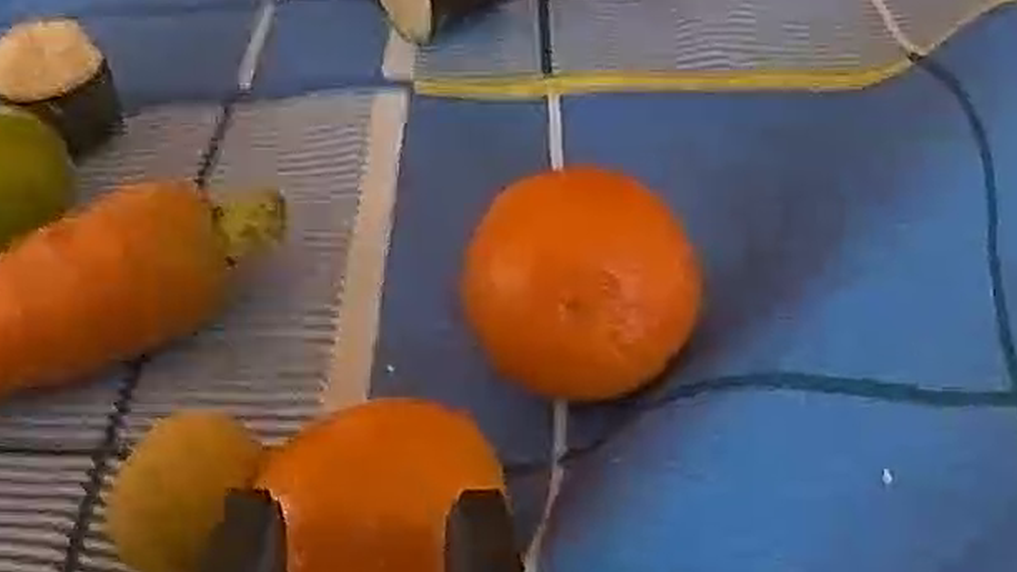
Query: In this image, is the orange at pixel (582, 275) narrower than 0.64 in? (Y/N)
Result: N
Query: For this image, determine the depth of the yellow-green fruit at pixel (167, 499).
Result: The yellow-green fruit at pixel (167, 499) sits about 14.8 cm away.
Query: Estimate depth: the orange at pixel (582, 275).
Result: 15.7 cm, roughly.
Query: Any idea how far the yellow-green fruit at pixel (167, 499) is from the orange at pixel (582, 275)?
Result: Looks like 7.2 cm.
